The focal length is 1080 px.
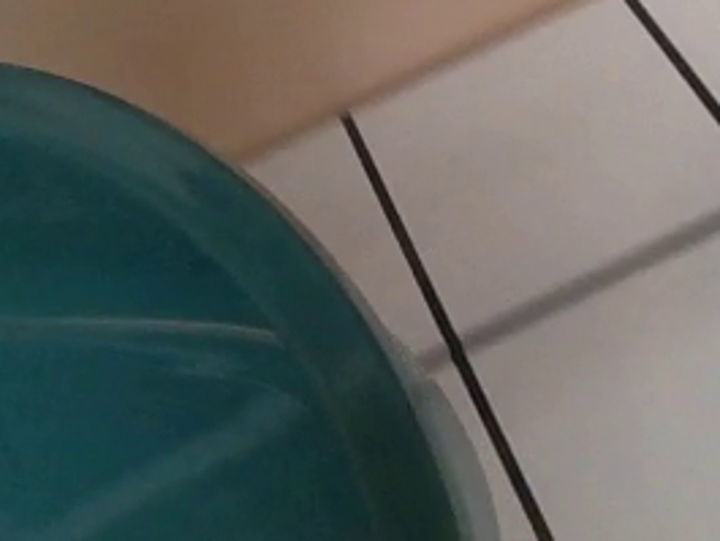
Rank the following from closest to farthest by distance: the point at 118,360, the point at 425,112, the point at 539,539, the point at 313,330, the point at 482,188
the point at 313,330, the point at 118,360, the point at 539,539, the point at 482,188, the point at 425,112

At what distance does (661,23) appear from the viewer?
1.096ft

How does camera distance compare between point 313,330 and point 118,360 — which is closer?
point 313,330

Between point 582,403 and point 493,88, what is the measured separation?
11.4 centimetres

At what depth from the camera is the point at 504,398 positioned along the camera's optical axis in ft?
0.94

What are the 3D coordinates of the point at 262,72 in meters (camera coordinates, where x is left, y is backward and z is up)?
(0.029, -0.331, 0.061)

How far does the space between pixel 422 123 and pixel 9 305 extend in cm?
21.6

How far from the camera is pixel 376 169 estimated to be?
13.33 inches

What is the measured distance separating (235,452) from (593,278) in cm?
17.7

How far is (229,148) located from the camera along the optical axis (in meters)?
0.35

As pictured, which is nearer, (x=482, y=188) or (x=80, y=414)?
(x=80, y=414)

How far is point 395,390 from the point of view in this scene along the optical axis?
3.07 inches

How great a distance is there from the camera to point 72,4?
292 mm

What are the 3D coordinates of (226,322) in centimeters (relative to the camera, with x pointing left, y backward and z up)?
(1.7, -13.7, -0.6)

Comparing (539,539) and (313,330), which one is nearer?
(313,330)

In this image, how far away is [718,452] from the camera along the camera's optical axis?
10.23 inches

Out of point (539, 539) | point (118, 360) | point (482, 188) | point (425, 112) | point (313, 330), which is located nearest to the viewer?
point (313, 330)

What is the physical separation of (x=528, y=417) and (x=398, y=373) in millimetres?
208

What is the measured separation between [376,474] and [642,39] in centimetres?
28.5

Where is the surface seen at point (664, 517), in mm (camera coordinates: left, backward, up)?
(-74, -256, -60)

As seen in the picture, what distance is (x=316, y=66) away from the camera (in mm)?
336

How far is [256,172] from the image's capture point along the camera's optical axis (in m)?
0.35

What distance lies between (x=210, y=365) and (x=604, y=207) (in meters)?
0.19
